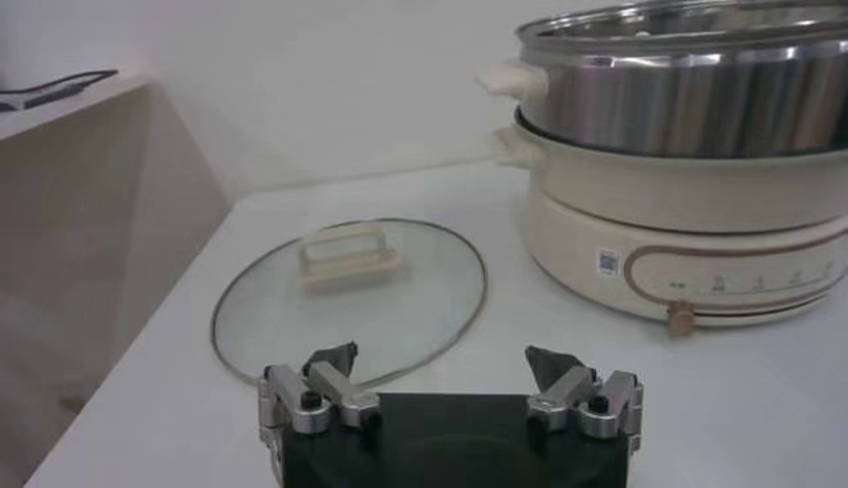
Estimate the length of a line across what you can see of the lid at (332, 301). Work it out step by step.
Physical span ≈ 27.6 cm
Edges: (219, 301), (482, 301)
Span in pixels = 482 - 219 = 263 px
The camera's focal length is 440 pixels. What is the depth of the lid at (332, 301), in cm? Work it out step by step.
Depth = focal length * physical span / span in pixels = 440 * 27.6 / 263 = 46.2 cm
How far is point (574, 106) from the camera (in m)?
0.313
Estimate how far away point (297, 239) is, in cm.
55.7
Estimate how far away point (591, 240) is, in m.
0.355
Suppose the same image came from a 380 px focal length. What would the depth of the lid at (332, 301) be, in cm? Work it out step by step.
Depth = focal length * physical span / span in pixels = 380 * 27.6 / 263 = 39.9 cm
